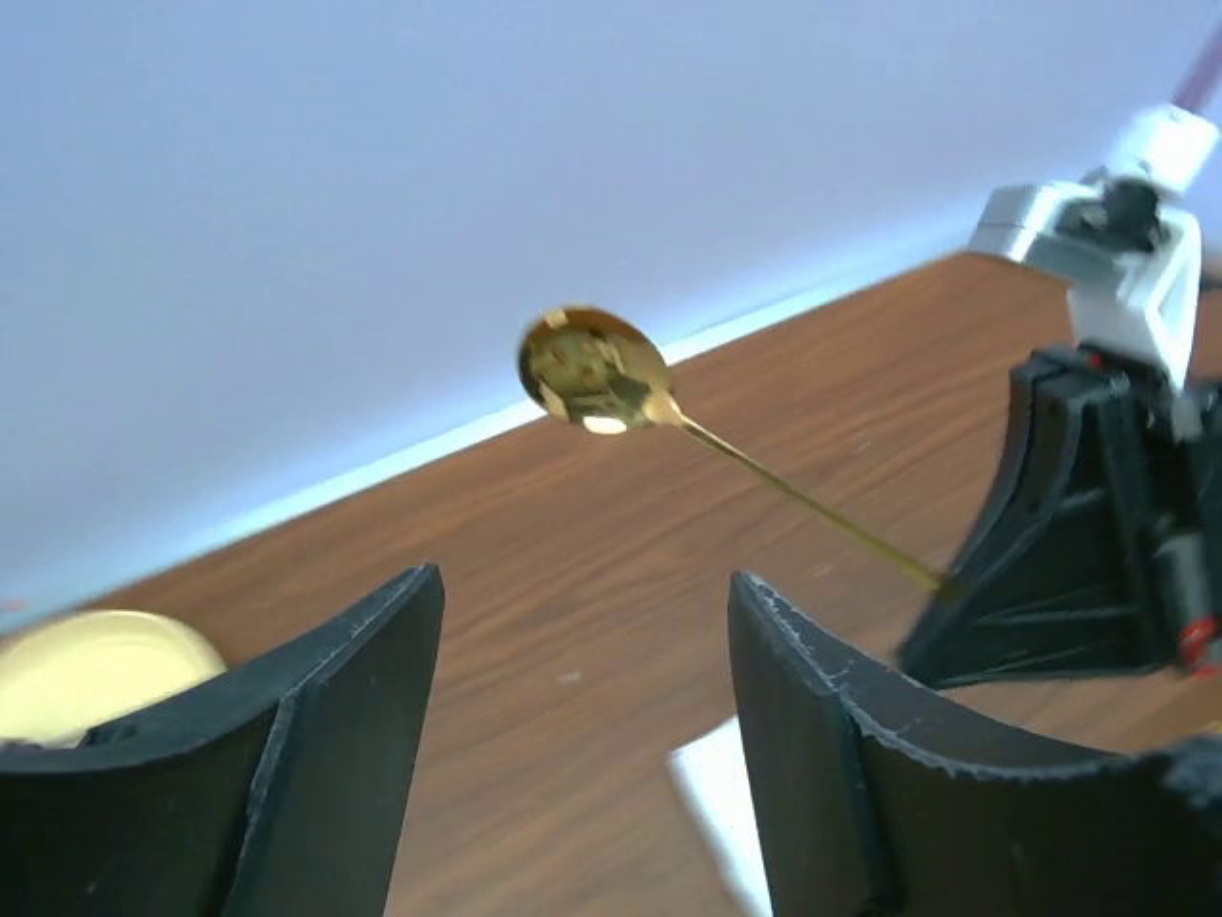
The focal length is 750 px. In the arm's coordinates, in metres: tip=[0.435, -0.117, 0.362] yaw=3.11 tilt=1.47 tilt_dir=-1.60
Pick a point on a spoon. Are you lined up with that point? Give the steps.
Spoon: at (592, 371)
Where the gripper would land if lowered straight down: (627, 860)
Gap right in the picture: about -0.003 m
Gap up in the picture: about 0.097 m
Picture right, in the arm's axes = (cos(yaw), sin(yaw)) = (cos(3.11), sin(3.11)) = (-1.000, 0.032)
Picture up, in the arm's axes = (-sin(yaw), cos(yaw)) = (-0.032, -1.000)
Move = gap right * picture right + gap up * picture up = -0.003 * (-1.000, 0.032) + 0.097 * (-0.032, -1.000) = (0.000, -0.097) m
New position = tip + move = (0.435, -0.117) + (0.000, -0.097) = (0.435, -0.214) m
Length of the move = sqrt(0.000^2 + (-0.097)^2) = 0.097 m
Lined up (within 0.02 m)? 0.097 >= 0.02, so no
